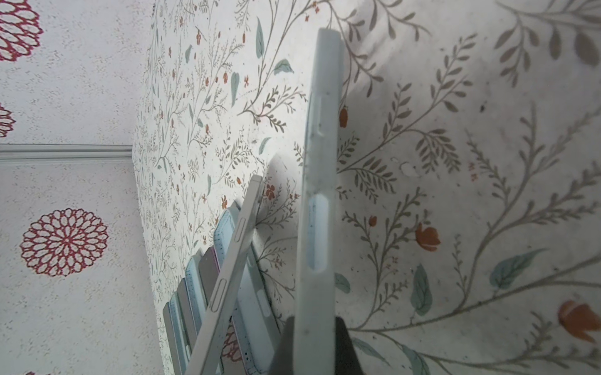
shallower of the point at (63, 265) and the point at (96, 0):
The point at (96, 0)
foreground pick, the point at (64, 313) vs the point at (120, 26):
The point at (120, 26)
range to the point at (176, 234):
511 millimetres
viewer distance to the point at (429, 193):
128 millimetres
